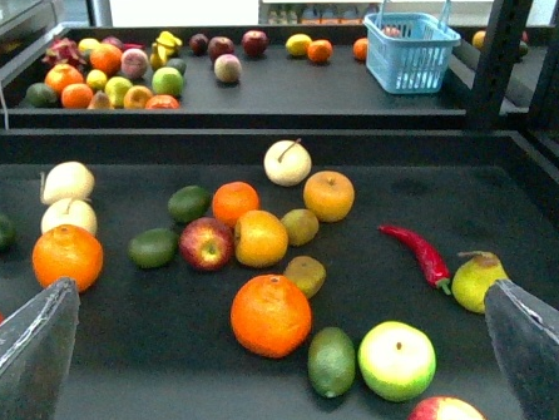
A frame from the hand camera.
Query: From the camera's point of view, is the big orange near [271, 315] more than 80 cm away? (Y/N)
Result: N.
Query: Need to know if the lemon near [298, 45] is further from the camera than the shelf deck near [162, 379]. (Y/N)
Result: Y.
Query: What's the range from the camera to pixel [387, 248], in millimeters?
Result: 819 mm.
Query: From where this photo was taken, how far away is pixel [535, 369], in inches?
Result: 3.7 in.
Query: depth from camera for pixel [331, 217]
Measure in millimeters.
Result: 866 mm.
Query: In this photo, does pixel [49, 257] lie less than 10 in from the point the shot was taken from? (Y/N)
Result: N.
